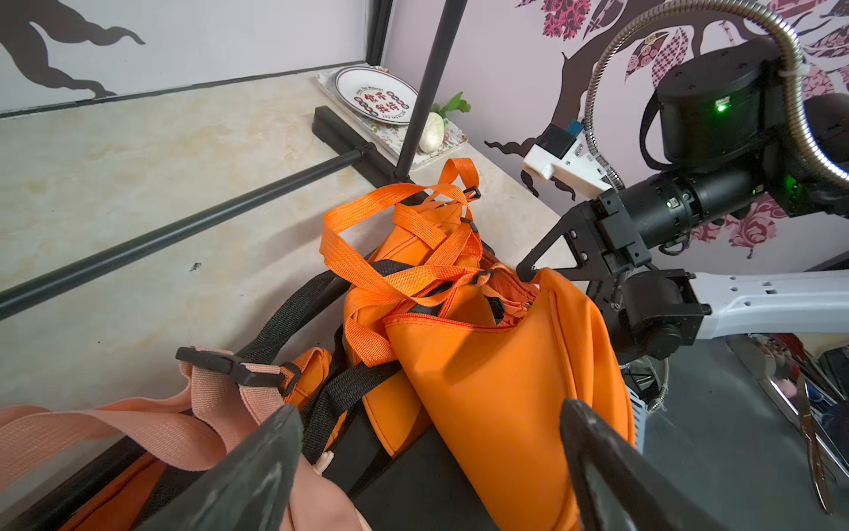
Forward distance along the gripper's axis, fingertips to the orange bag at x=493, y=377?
roughly 8.2cm
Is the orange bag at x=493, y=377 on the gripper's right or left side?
right
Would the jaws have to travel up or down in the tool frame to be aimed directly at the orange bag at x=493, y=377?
down
